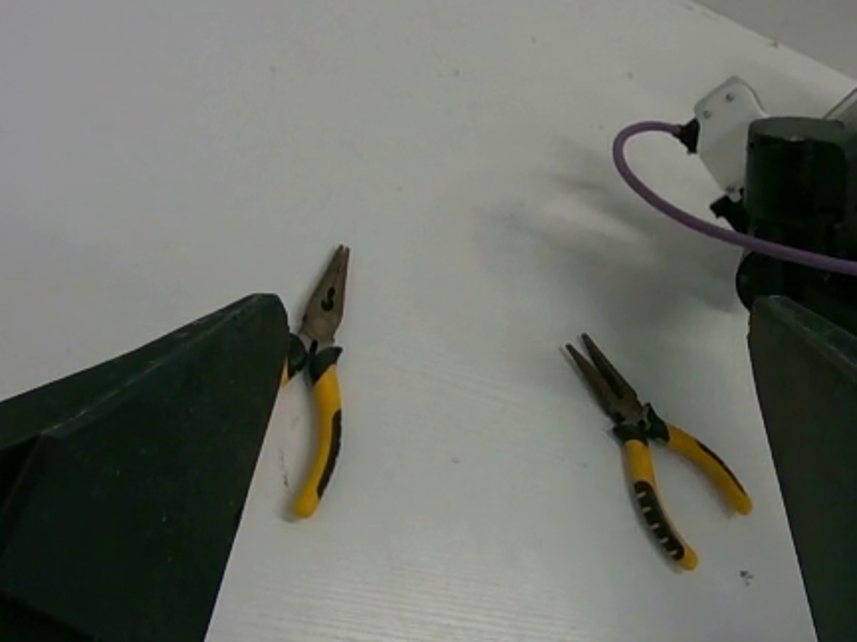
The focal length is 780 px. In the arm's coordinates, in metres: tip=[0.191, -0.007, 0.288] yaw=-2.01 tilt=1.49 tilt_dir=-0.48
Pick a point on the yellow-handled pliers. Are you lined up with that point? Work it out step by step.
Yellow-handled pliers: at (635, 423)
Going straight down, the gripper lands at: (279, 575)
Offset right in the image ~ 0.205 m
Offset up in the image ~ 0.106 m
Image right, in the arm's axes = (cos(yaw), sin(yaw)) = (cos(-2.01), sin(-2.01)) = (-0.425, -0.905)
Image up, in the arm's axes = (-sin(yaw), cos(yaw)) = (0.905, -0.425)
Move = offset right * image right + offset up * image up = 0.205 * (-0.425, -0.905) + 0.106 * (0.905, -0.425) = (0.009, -0.231) m
Target = tip + move = (0.191, -0.007) + (0.009, -0.231) = (0.200, -0.238) m
Distance to move = sqrt(0.009**2 + (-0.231)**2) = 0.231 m
Lined up (within 0.02 m)? 0.231 >= 0.02, so no
